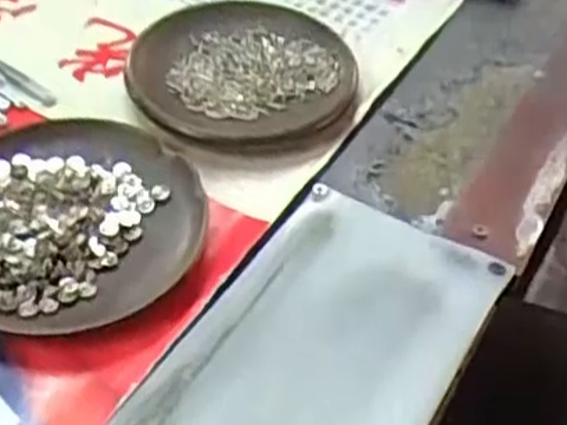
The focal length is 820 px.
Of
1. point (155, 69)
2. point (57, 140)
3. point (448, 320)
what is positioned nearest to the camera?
point (448, 320)

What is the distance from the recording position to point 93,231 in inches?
13.44

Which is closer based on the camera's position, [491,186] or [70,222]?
[70,222]

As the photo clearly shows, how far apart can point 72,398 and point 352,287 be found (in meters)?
0.119

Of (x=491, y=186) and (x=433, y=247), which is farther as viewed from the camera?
(x=491, y=186)

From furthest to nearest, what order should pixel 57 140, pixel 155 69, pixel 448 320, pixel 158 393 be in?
1. pixel 155 69
2. pixel 57 140
3. pixel 448 320
4. pixel 158 393

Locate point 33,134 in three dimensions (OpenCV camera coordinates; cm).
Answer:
(-11.6, -3.6, 37.8)

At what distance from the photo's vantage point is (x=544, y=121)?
0.428 m

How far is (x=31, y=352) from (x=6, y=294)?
25mm

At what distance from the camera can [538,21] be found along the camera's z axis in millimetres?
510

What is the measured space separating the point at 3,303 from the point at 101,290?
0.124 feet

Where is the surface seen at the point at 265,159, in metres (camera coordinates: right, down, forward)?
(-0.009, -0.025, 0.389)

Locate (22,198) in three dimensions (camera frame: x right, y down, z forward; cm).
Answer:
(-10.9, -0.6, 34.1)

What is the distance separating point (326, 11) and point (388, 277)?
0.679ft

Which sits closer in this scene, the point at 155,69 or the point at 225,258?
the point at 225,258

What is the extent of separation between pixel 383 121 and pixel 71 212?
0.547ft

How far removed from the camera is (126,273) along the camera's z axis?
0.333 m

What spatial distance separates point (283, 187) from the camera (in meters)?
0.396

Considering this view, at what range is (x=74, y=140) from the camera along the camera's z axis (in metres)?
0.376

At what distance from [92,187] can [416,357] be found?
0.507ft

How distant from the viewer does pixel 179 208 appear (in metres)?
0.358

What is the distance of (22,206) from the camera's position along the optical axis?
1.112 feet

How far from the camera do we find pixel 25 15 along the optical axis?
1.534 feet
